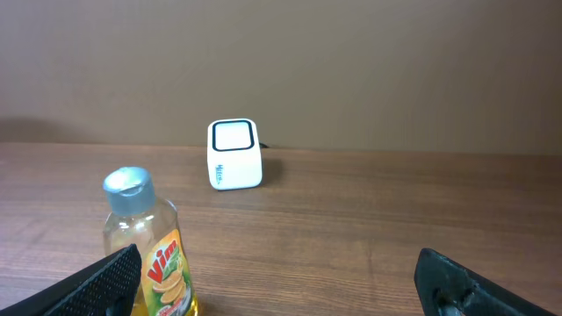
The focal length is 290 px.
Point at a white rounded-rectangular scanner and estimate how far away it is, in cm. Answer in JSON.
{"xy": [233, 143], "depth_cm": 49.9}
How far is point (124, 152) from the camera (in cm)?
64.8
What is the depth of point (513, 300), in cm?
6.1
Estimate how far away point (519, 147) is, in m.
0.58
